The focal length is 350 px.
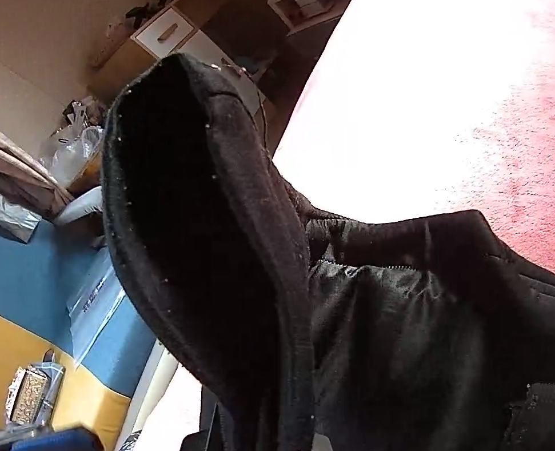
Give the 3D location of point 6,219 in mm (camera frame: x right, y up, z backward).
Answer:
(-926, 80, -970)

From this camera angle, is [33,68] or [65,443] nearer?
[65,443]

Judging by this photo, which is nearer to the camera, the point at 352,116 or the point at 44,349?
the point at 352,116

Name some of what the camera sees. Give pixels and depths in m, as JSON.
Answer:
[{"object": "pink bed", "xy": [514, 101], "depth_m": 0.249}, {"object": "black pants", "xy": [456, 347], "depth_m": 0.163}]

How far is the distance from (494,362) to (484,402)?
0.81 inches

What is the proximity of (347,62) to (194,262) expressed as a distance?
1.591ft

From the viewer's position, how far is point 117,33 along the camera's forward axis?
4.829 ft

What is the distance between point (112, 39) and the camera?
1.475 meters

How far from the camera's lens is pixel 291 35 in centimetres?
159.4

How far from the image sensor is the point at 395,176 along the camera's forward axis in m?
0.278

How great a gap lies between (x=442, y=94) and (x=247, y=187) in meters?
0.321

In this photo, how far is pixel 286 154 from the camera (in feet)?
1.331

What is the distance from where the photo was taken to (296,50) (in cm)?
166.1

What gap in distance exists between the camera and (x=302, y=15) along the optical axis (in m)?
1.590

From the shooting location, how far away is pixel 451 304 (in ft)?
0.584

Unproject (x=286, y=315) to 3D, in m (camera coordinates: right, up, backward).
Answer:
(0.002, -0.018, -0.068)

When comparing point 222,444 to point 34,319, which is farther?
point 34,319

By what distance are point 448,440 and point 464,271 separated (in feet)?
0.304
